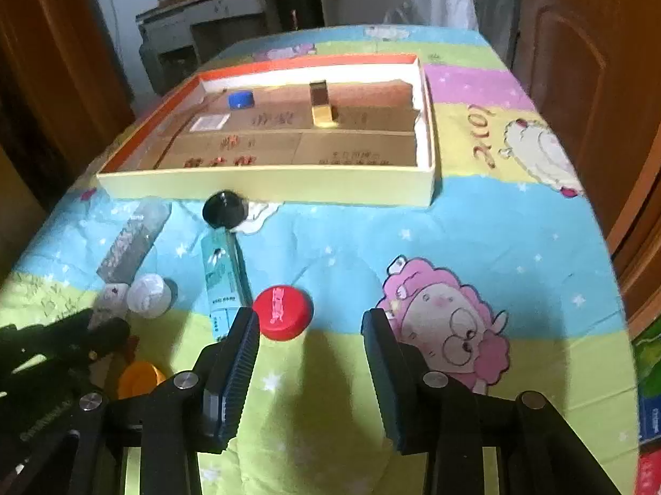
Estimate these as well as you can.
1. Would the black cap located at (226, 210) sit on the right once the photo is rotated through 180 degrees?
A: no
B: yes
B
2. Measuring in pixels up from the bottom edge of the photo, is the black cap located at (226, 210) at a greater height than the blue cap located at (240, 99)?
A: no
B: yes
A
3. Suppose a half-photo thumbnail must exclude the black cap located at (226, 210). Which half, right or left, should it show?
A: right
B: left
A
